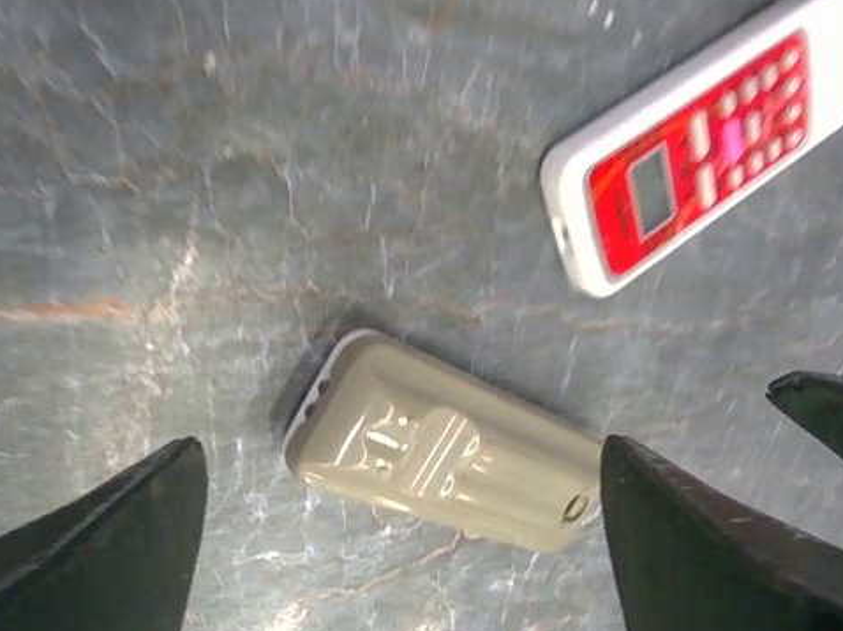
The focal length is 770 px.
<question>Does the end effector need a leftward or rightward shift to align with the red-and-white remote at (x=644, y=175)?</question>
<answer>I'd say right.</answer>
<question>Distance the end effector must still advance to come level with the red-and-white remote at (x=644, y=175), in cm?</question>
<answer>11.4 cm.</answer>
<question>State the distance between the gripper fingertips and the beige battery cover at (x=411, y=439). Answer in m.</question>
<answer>Roughly 0.075 m.</answer>
